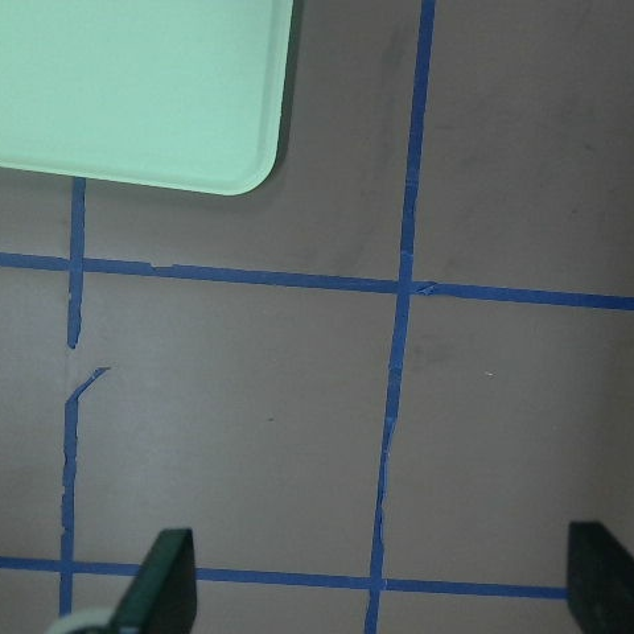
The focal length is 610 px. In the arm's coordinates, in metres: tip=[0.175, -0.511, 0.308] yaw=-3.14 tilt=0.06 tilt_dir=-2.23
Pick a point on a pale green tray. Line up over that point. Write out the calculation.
Pale green tray: at (151, 91)
Spot straight below the gripper: (335, 373)
Gap right in the image ~ -0.128 m
Gap up in the image ~ 0.209 m
Image right, in the arm's axes = (cos(yaw), sin(yaw)) = (cos(-3.14), sin(-3.14)) = (-1.000, -0.002)
Image up, in the arm's axes = (-sin(yaw), cos(yaw)) = (0.002, -1.000)
Move = gap right * image right + gap up * image up = -0.128 * (-1.000, -0.002) + 0.209 * (0.002, -1.000) = (0.128, -0.209) m
New position = tip + move = (0.175, -0.511) + (0.128, -0.209) = (0.303, -0.720) m
Length of the move = sqrt(0.128**2 + (-0.209)**2) = 0.245 m
Already lined up (within 0.02 m)? 0.245 >= 0.02, so no
